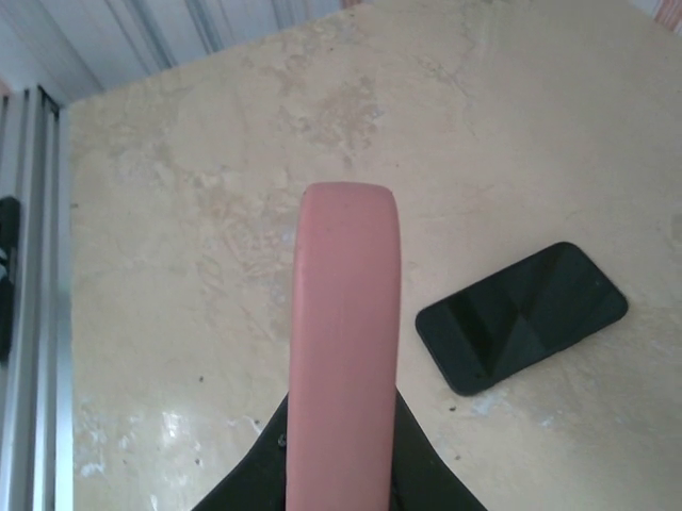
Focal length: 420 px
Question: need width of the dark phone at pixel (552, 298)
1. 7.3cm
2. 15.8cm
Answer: 1. 7.3cm

